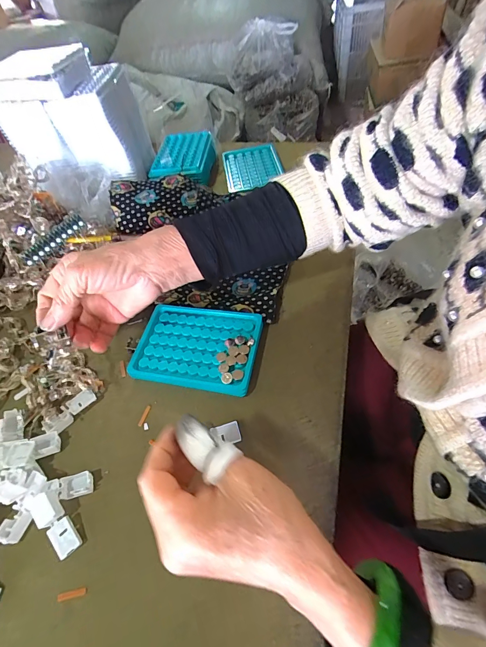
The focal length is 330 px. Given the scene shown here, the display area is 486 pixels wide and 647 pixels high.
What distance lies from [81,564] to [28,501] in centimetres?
7.0

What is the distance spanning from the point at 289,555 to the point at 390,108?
1.141 feet

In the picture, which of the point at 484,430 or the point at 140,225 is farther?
the point at 140,225

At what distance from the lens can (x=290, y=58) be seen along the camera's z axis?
145.7cm

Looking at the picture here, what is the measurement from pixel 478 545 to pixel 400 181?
0.984ft

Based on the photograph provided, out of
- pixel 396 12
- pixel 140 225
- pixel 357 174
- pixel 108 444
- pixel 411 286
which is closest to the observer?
pixel 357 174

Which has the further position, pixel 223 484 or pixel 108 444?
pixel 108 444

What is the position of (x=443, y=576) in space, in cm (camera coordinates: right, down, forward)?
(16.8, 21.2, 27.7)

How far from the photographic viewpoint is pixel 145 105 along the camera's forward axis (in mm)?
1462

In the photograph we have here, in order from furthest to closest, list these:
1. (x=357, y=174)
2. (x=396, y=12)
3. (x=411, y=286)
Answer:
(x=396, y=12) > (x=411, y=286) > (x=357, y=174)

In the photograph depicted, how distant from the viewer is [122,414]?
348 millimetres

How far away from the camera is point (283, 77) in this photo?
1.481 metres

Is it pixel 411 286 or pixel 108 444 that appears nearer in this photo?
pixel 108 444

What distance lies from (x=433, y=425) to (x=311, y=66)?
1.935m

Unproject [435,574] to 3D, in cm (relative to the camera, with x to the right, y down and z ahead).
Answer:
(16.3, 21.2, 28.0)

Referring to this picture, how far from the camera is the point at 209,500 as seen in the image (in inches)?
7.46

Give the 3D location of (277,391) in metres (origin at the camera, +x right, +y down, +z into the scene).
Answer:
(0.035, 0.070, 0.341)

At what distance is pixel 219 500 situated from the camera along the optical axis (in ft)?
0.625

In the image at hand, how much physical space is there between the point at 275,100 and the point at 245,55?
220 millimetres

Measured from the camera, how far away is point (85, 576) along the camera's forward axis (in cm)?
26.7

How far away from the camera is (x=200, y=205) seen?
497mm

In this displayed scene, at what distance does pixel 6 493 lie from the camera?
28.6 cm

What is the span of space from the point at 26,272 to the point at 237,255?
30.6 cm
